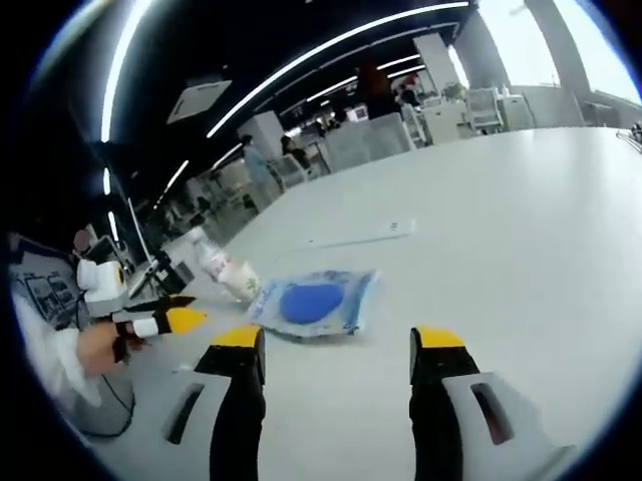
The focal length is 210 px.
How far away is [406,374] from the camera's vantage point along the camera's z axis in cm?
16.5

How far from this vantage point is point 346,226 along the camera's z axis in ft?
1.592

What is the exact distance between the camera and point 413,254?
31.0 cm

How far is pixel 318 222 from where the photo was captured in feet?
1.887

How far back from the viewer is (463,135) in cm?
238.2

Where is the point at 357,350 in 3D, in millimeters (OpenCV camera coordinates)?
(27, 132, 215)

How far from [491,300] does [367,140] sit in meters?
1.078

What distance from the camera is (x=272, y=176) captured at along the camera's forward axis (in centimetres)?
373.6

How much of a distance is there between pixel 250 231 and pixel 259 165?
3170 millimetres

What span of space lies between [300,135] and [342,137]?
8.806 ft

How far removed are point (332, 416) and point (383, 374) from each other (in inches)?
2.72

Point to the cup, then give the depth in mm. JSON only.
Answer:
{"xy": [241, 281], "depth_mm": 341}

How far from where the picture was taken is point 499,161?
0.418m

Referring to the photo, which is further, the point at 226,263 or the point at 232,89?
the point at 232,89

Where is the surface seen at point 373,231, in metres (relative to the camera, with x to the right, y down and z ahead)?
(0.080, -0.005, 0.416)

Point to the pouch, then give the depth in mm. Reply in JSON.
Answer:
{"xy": [313, 301], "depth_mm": 304}

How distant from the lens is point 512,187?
1.024ft

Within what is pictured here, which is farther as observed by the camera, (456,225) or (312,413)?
(456,225)

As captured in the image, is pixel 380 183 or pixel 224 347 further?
pixel 380 183

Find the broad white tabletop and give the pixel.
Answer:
(522, 220)
